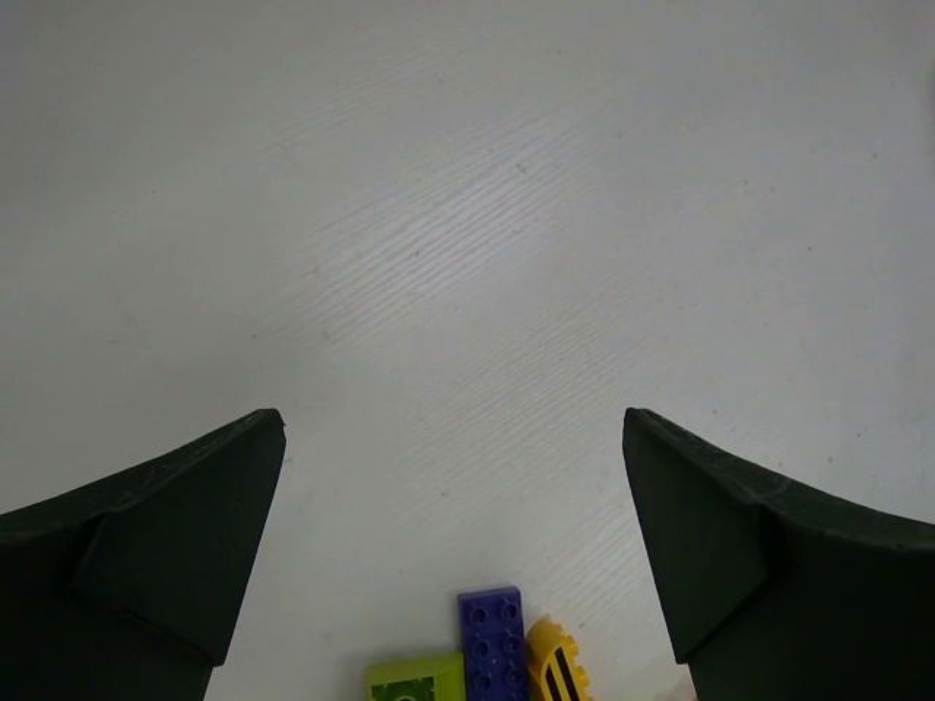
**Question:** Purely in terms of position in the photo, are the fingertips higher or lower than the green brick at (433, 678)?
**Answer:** higher

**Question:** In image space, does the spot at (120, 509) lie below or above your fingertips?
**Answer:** below

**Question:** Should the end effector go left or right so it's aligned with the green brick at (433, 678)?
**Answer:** left

